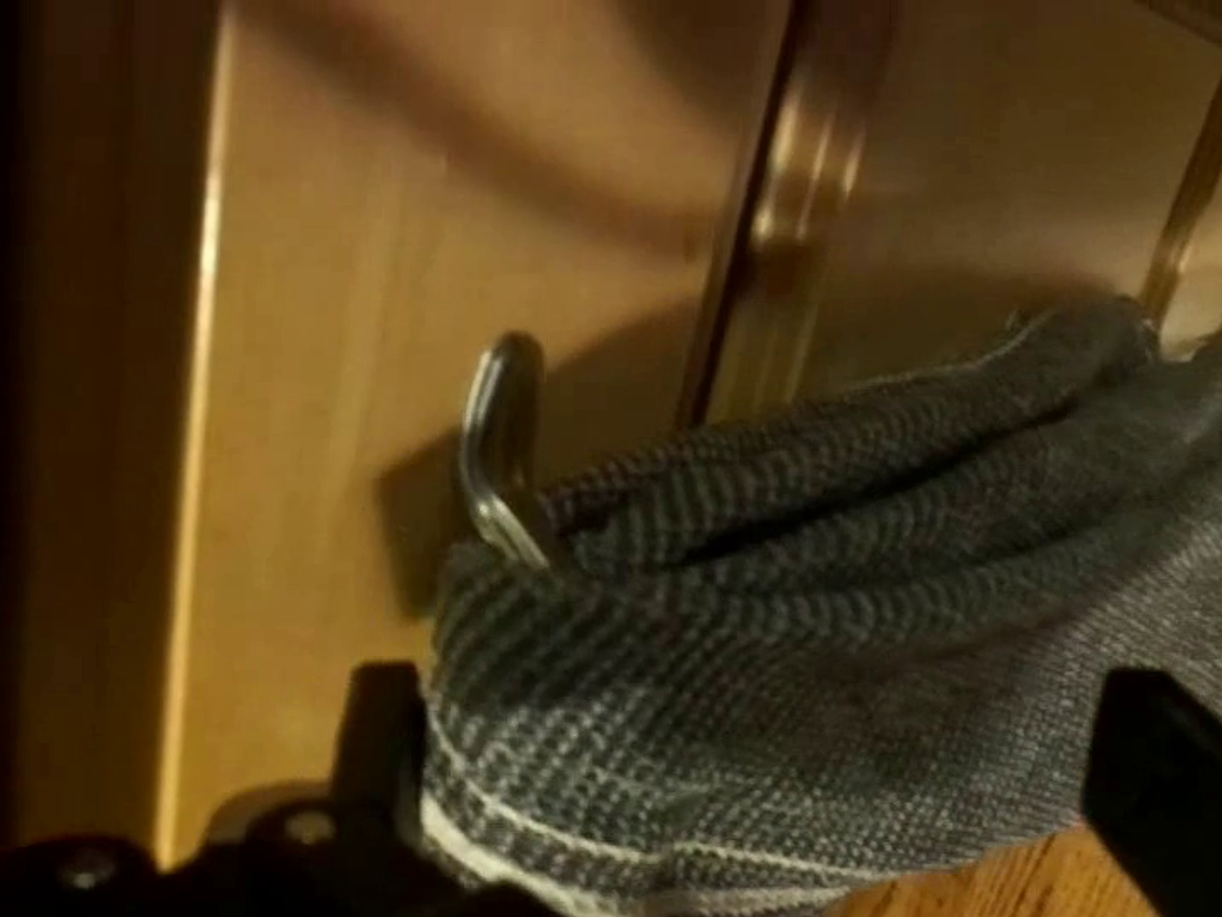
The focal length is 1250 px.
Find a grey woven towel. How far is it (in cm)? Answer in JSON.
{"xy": [765, 711], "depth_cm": 19.8}
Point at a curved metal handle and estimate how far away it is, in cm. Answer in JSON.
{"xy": [507, 514], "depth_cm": 18.8}
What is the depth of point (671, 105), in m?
0.198
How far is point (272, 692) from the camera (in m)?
0.179
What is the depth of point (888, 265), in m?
0.291
